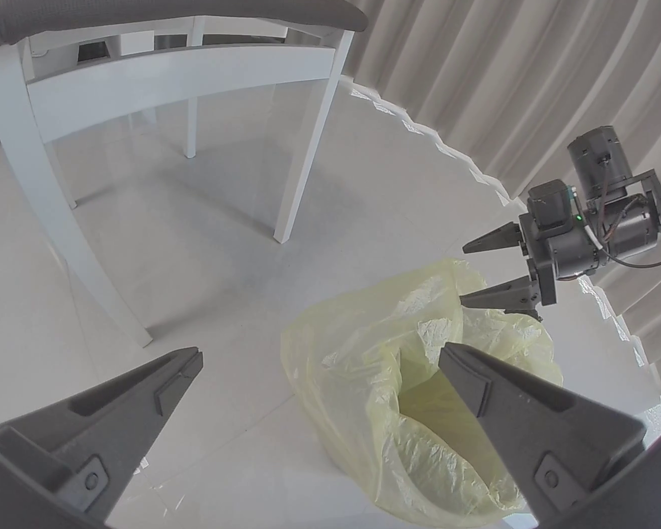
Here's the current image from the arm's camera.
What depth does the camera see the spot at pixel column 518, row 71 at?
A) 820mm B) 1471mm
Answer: A
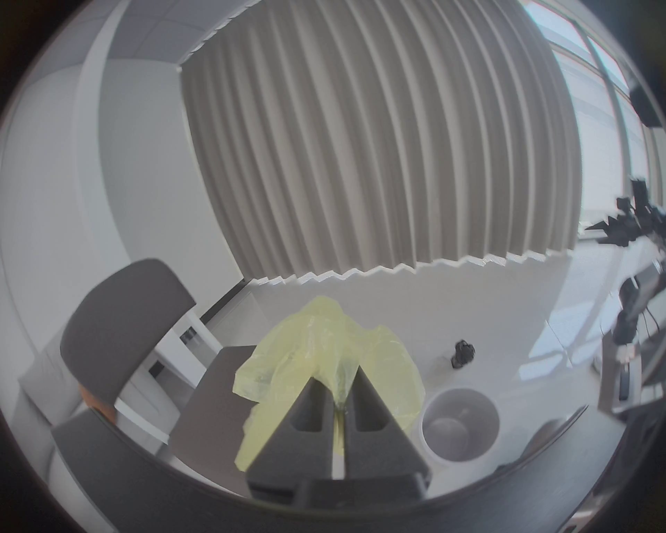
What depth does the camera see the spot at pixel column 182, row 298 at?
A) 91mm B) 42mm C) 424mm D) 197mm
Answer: C
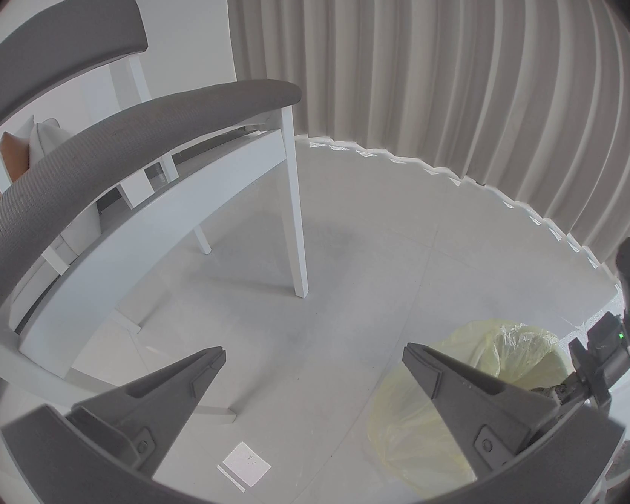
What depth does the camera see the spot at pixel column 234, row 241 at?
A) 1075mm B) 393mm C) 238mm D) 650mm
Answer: D
